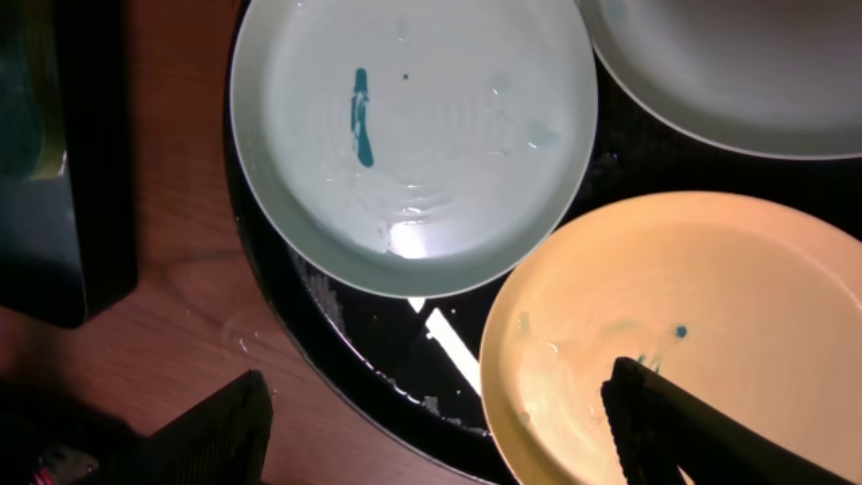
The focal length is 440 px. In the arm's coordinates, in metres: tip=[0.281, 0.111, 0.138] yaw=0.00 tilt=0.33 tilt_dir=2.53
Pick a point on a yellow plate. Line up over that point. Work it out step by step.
Yellow plate: at (698, 282)
Going straight down, the gripper lands at: (502, 248)
Error right in the image ~ 0.092 m
Error up in the image ~ -0.010 m
Image right, in the arm's axes = (cos(yaw), sin(yaw)) = (cos(0.00), sin(0.00)) = (1.000, 0.000)
Image up, in the arm's axes = (-sin(yaw), cos(yaw)) = (0.000, 1.000)
Move = error right * image right + error up * image up = 0.092 * (1.000, 0.000) + (-0.010) * (0.000, 1.000) = (0.092, -0.010) m
New position = tip + move = (0.281, 0.111) + (0.092, -0.010) = (0.373, 0.101) m
Distance to move = sqrt(0.092**2 + (-0.010)**2) = 0.093 m
Lined up before the move (within 0.02 m)? 0.093 >= 0.02, so no
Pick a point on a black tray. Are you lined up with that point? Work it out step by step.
Black tray: at (357, 332)
Going straight down, the gripper lands at: (502, 248)
Error right in the image ~ -0.089 m
Error up in the image ~ -0.064 m
Image right, in the arm's axes = (cos(yaw), sin(yaw)) = (cos(0.00), sin(0.00)) = (1.000, 0.000)
Image up, in the arm's axes = (-sin(yaw), cos(yaw)) = (0.000, 1.000)
Move = error right * image right + error up * image up = -0.089 * (1.000, 0.000) + (-0.064) * (0.000, 1.000) = (-0.089, -0.064) m
New position = tip + move = (0.281, 0.111) + (-0.089, -0.064) = (0.192, 0.047) m
Distance to move = sqrt((-0.089)**2 + (-0.064)**2) = 0.110 m
Lined up (within 0.02 m)? 0.110 >= 0.02, so no
